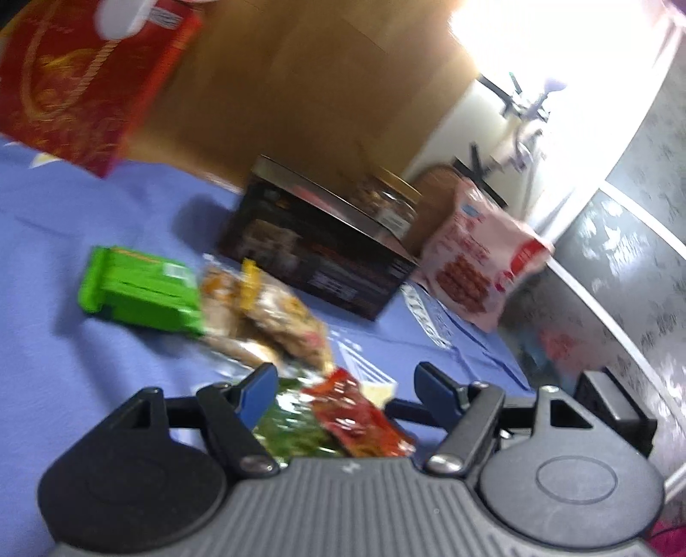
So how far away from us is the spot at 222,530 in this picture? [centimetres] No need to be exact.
It's roughly 4 cm from the lens.

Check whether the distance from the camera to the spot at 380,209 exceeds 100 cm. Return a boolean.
False

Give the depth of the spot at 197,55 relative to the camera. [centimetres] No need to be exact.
That's 30 cm.

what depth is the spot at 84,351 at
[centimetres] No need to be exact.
It's roughly 12 cm from the lens.

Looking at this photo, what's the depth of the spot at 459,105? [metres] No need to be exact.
Somewhere near 0.48 m.

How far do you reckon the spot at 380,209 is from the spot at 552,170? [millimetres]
Around 574 mm.

